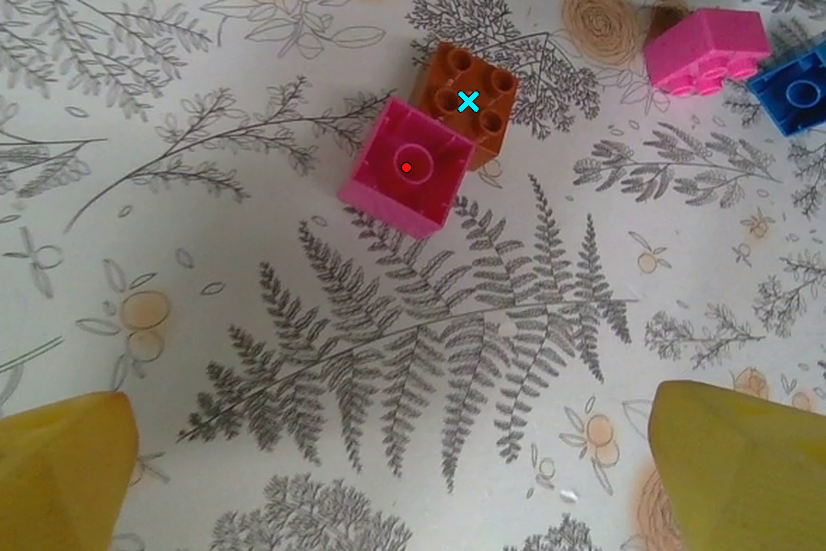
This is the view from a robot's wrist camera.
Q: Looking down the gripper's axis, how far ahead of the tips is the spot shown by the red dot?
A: Roughly 8.9 cm.
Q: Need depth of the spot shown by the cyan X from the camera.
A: About 18.3 cm from the camera.
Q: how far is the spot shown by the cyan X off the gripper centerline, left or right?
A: Something like 2.7 cm right.
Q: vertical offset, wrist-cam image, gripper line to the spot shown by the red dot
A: Jog 1.1 cm up.
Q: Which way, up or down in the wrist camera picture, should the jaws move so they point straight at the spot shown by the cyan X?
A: Shift up, then it points at the spot shown by the cyan X.
